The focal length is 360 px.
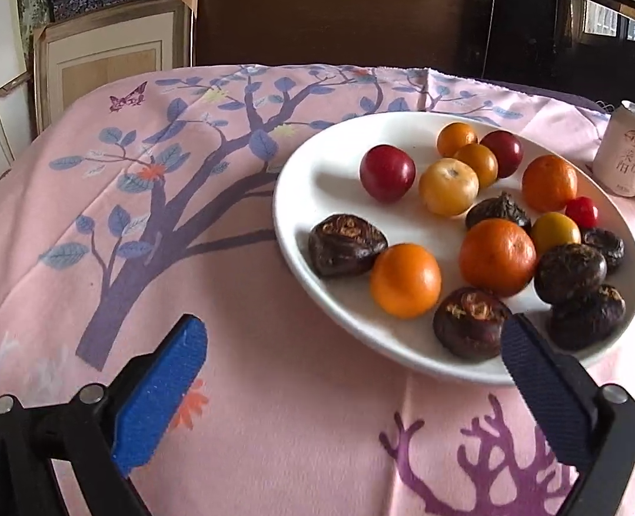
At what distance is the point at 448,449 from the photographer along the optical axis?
0.470 ft

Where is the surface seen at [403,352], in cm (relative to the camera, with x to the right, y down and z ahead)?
(3.4, 3.9, 14.2)

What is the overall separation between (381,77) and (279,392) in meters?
0.41

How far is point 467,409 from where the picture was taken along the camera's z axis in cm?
15.6

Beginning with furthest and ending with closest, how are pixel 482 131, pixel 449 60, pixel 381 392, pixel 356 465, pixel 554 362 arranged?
pixel 449 60 > pixel 482 131 > pixel 381 392 > pixel 356 465 > pixel 554 362

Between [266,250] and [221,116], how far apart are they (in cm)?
20.1

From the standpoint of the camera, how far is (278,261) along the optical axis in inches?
8.69

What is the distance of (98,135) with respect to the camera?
0.34 metres

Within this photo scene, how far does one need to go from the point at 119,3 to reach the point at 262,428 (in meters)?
1.26

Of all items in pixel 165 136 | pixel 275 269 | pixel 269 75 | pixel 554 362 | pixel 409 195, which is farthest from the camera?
pixel 269 75

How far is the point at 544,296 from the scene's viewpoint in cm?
16.6

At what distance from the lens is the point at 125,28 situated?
0.82 m

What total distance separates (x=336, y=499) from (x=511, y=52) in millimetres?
1109

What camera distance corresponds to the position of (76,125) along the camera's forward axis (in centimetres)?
35.4

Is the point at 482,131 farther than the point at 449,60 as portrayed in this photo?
No

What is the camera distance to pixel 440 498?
0.419 feet

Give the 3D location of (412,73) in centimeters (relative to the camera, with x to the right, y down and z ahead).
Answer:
(13.1, -26.0, 45.3)

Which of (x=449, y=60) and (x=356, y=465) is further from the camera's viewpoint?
(x=449, y=60)

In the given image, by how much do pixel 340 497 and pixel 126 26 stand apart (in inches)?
47.22

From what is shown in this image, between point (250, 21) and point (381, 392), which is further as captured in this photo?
point (250, 21)

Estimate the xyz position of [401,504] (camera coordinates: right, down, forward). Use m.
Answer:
(0.032, 0.108, 0.128)

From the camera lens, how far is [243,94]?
1.272 ft

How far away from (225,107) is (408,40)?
30.75 inches
